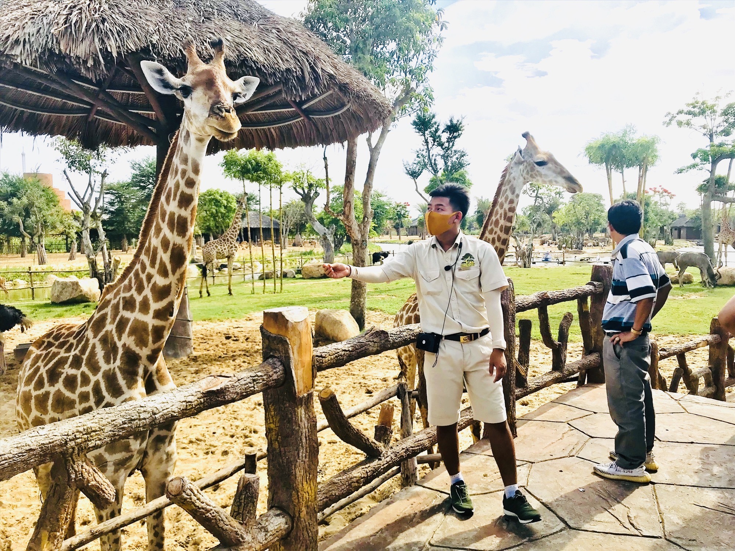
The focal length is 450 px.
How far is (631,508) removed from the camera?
96.6 inches

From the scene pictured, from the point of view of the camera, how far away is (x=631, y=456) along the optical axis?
2680mm

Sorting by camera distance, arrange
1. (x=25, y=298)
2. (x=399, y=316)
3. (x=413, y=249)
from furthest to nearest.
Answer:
1. (x=25, y=298)
2. (x=399, y=316)
3. (x=413, y=249)

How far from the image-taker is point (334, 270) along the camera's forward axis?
236cm

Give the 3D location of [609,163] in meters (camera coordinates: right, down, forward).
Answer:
(17.37, -8.06, 32.62)

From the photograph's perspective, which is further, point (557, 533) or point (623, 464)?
point (623, 464)

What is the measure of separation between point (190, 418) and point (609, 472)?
14.9ft

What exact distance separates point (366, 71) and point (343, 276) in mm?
10051

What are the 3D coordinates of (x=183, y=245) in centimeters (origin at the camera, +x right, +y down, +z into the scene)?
(-116, -19, 286)

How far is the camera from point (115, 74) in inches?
237

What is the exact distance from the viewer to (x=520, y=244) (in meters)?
27.9

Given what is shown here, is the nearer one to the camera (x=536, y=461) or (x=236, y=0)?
(x=536, y=461)

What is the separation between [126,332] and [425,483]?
6.67ft

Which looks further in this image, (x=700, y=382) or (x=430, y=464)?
(x=700, y=382)

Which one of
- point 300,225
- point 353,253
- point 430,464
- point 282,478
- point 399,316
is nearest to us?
point 282,478

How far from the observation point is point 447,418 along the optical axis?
242 centimetres

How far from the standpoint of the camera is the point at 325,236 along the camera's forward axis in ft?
84.0

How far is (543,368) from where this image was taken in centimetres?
704

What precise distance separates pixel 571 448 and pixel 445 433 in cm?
126

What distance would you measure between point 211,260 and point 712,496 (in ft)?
54.0

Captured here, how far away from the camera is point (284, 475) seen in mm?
2014

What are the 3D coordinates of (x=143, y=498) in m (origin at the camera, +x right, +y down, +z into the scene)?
(-1.88, 1.87, 3.82)

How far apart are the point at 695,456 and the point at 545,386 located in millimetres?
1176
